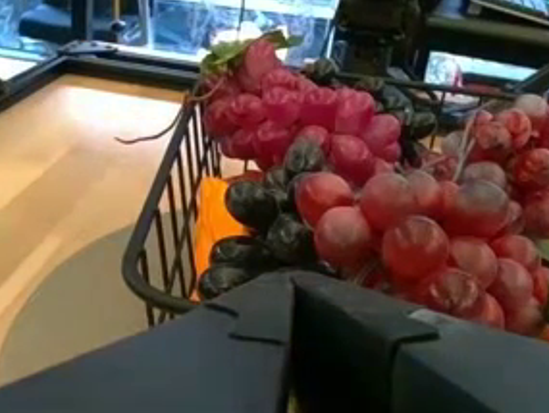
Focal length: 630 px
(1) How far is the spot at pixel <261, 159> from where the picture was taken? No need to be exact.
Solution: About 13 inches from the camera.
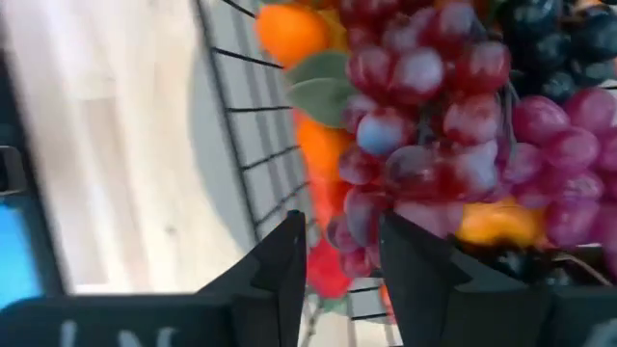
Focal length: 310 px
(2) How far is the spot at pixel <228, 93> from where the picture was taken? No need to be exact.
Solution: About 10 inches from the camera.
